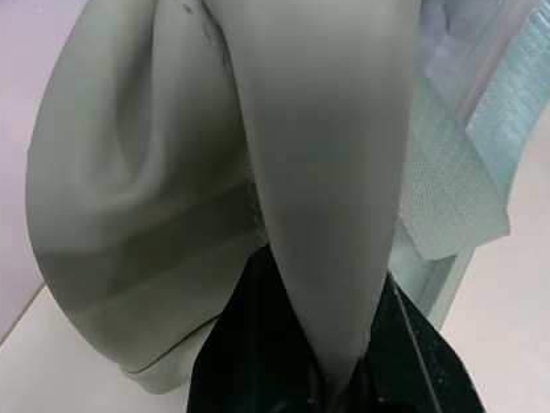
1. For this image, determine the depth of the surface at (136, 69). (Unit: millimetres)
About 75 mm
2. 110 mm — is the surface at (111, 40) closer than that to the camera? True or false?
True
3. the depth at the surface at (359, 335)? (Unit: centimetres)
About 6.2 cm
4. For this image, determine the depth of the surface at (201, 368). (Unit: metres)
About 0.062 m
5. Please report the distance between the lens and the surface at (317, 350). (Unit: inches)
About 2.5 in
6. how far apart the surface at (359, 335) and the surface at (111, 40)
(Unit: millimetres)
About 53 mm
